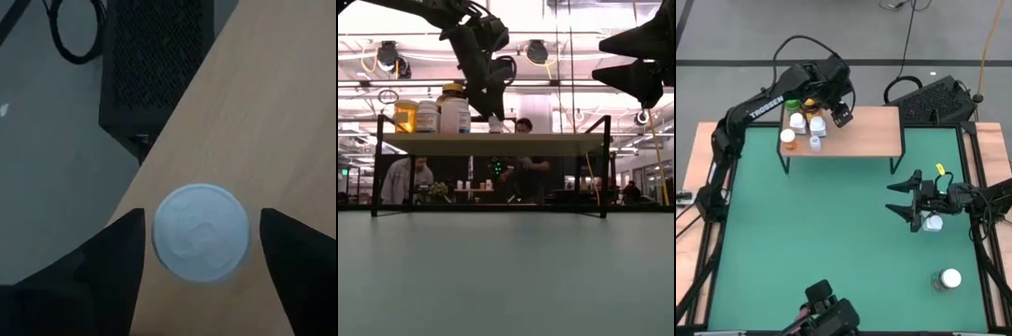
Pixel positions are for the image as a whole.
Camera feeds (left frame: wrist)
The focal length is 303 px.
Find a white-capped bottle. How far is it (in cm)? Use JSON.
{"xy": [201, 232], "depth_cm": 10.0}
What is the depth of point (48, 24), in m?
1.42
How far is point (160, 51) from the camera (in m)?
0.68
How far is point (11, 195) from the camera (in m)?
1.28
